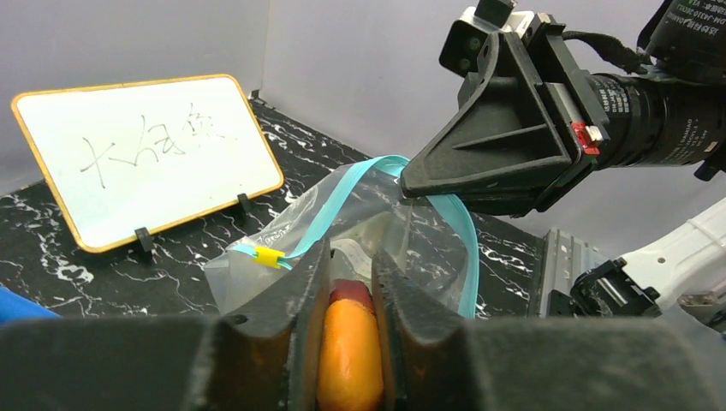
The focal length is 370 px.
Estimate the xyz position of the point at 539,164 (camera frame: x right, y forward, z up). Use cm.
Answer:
(8.7, 17.6, 2.1)

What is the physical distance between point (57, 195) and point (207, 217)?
0.594ft

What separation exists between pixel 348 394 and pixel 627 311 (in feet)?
1.548

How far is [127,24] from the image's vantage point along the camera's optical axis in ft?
1.846

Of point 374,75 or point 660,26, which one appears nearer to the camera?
point 660,26

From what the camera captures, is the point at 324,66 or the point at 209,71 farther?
the point at 324,66

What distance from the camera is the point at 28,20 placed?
1.490 ft

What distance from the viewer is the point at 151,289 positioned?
1.446 ft

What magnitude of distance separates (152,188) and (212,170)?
8.8 centimetres

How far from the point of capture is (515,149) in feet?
0.632

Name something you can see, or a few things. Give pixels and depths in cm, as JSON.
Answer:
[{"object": "zip-top bag", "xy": [424, 247], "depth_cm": 18.6}, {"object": "long orange-and-dark-red plastic slice", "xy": [347, 367], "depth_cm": 8.3}]

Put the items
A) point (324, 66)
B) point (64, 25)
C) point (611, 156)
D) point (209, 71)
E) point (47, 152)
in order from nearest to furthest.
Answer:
1. point (611, 156)
2. point (47, 152)
3. point (64, 25)
4. point (209, 71)
5. point (324, 66)

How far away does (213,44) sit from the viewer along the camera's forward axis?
729mm

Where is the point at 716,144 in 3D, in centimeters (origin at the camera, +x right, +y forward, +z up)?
(22.0, 22.4, 4.0)

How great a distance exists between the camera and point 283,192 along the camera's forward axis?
0.643m

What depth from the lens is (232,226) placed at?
552 mm

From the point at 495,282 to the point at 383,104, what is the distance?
425 mm

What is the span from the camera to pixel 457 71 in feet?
0.932
